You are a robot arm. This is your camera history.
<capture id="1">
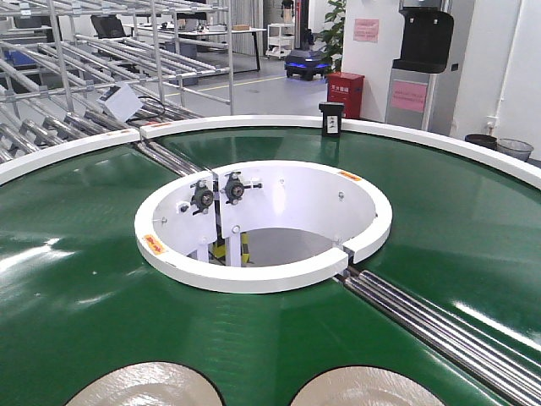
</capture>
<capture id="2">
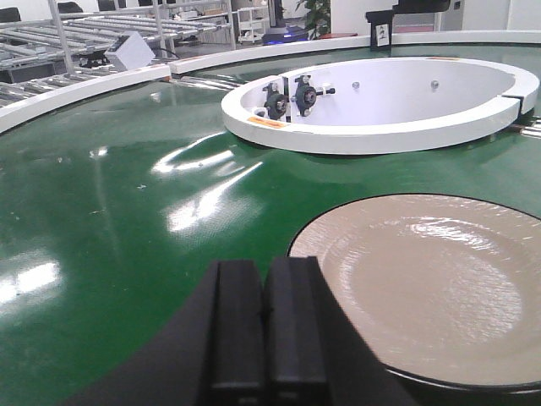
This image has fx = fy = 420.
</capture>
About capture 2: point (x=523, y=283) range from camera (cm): 31
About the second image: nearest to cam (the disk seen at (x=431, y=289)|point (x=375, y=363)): point (x=375, y=363)
